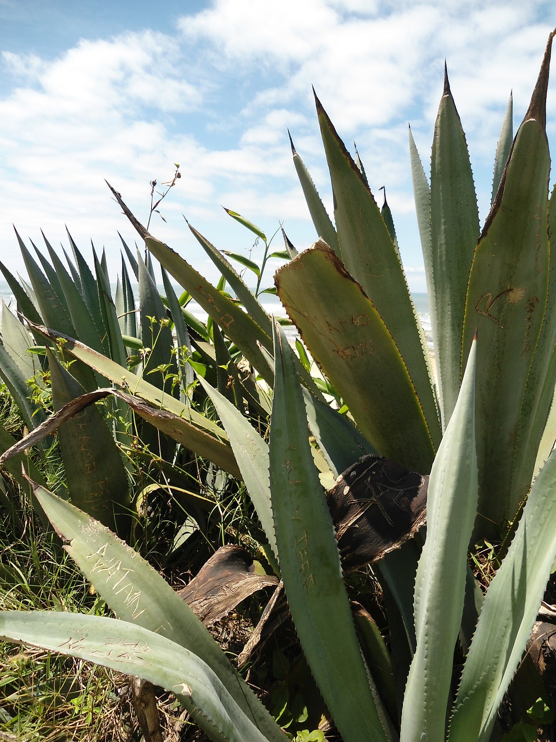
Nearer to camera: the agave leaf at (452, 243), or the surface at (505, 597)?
The surface at (505, 597), I think.
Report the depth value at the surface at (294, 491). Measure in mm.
It's 1318 mm away.
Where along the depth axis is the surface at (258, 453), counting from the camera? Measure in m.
1.569 m, roughly.
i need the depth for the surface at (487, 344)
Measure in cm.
The surface at (487, 344) sits about 152.2 cm away.
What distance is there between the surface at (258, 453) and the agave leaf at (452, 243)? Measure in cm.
68.6 cm
